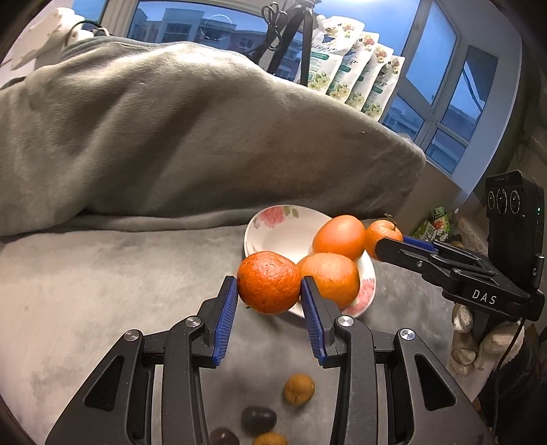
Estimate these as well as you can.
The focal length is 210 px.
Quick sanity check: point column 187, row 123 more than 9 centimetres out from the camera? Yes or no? yes
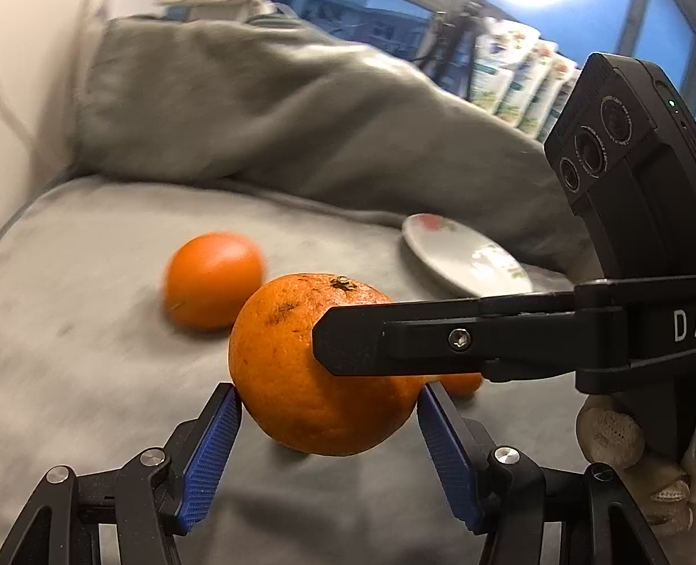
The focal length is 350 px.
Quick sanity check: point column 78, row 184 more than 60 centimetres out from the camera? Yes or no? no
